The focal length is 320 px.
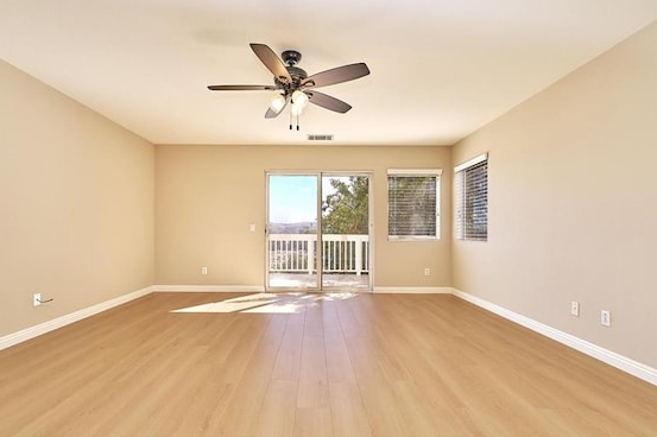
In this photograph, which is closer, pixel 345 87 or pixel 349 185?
pixel 345 87

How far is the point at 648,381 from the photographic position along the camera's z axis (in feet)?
7.50

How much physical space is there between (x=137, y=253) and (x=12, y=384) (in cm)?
294

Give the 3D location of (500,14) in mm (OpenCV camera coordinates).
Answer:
(1116, -1326, 2227)

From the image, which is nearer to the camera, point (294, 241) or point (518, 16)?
point (518, 16)

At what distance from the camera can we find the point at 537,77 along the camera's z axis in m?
3.15

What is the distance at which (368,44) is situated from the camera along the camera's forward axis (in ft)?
8.34

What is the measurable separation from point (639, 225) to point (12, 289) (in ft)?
16.6

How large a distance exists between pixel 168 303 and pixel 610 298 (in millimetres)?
4835

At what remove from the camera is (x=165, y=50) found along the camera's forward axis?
2.54 m

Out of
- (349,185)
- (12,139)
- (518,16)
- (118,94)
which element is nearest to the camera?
(518,16)

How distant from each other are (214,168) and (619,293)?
17.1 feet

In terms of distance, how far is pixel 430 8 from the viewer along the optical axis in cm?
215

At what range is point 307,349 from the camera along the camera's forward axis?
274 cm

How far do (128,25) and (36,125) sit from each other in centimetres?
170

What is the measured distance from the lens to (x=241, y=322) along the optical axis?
3.51m

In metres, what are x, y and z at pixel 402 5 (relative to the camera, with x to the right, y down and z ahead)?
(0.46, -1.34, 2.11)

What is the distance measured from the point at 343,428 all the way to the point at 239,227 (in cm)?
415

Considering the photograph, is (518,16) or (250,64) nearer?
(518,16)

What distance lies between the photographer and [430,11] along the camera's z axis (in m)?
2.17

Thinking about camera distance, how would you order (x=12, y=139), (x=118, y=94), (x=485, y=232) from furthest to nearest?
(x=485, y=232)
(x=118, y=94)
(x=12, y=139)

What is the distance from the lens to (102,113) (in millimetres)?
3920

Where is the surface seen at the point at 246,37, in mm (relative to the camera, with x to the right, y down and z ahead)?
(-613, -1330, 2397)
